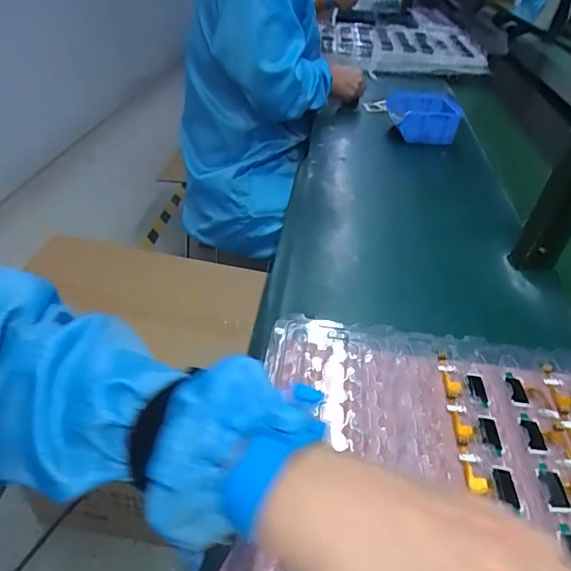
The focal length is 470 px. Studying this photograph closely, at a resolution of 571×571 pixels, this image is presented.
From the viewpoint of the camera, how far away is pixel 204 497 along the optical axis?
196 mm

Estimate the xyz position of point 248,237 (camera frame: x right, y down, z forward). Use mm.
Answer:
(-91, -119, 1159)

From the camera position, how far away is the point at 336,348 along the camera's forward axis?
42.9cm

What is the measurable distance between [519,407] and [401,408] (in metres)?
0.100

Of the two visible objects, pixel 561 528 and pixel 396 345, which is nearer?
pixel 561 528

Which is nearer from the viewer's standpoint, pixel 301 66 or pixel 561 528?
pixel 561 528

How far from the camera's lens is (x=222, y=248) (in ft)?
4.011

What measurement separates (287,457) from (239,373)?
46mm

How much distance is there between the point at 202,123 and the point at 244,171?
0.178 metres

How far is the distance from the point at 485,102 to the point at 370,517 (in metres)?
1.491

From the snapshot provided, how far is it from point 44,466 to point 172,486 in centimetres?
7.9

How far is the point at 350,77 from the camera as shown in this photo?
3.624ft

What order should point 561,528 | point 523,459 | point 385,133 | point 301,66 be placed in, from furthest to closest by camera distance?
point 385,133 → point 301,66 → point 523,459 → point 561,528

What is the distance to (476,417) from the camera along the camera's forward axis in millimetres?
383

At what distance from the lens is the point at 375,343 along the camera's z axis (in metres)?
0.437

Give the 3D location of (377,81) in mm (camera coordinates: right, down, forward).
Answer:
(286, -637, 1463)

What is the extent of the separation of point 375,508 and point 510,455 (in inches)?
8.50

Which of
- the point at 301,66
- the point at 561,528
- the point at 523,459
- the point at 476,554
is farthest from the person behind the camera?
the point at 301,66

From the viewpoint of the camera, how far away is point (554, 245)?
0.595 m

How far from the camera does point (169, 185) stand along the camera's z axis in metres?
2.103

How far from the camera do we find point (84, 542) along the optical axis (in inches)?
38.24

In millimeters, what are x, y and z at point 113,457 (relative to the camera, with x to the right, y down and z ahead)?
(-89, 89, 242)

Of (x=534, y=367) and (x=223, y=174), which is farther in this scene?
(x=223, y=174)
